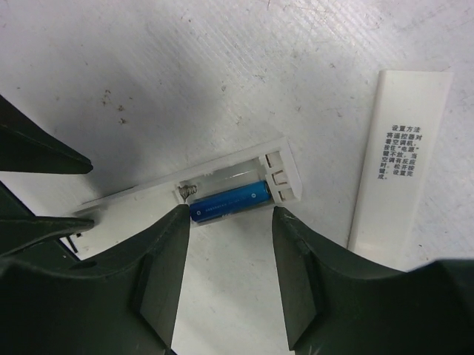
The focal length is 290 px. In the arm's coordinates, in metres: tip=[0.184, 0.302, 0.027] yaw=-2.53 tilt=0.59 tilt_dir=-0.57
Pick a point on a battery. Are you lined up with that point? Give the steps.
Battery: at (231, 201)
Going straight down, the gripper lands at: (232, 209)
Error right in the image: about -0.001 m
Error up in the image: about 0.004 m
Image right, in the arm's axes = (cos(yaw), sin(yaw)) = (cos(-2.53), sin(-2.53)) = (-0.819, -0.574)
Image up, in the arm's axes = (-sin(yaw), cos(yaw)) = (0.574, -0.819)
Move = error right * image right + error up * image up = -0.001 * (-0.819, -0.574) + 0.004 * (0.574, -0.819) = (0.003, -0.003) m
New position = tip + move = (0.184, 0.302) + (0.003, -0.003) = (0.187, 0.299) m
Distance to move = sqrt(0.003^2 + (-0.003)^2) = 0.004 m
Lined up (within 0.02 m)? 0.004 < 0.02, so yes
